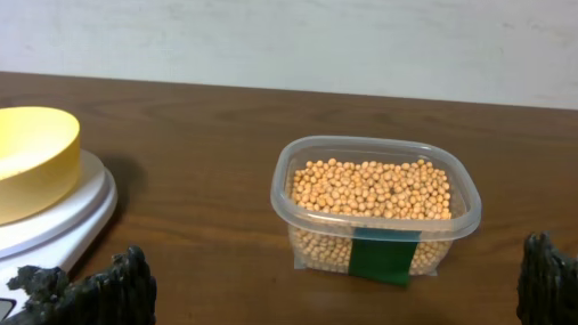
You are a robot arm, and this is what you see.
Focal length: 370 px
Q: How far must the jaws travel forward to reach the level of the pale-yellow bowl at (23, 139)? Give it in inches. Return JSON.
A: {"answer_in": 9.0}
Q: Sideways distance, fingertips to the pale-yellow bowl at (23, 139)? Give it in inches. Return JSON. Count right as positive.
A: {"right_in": -10.8}
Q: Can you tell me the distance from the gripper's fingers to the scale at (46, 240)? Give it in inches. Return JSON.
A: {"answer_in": 10.9}
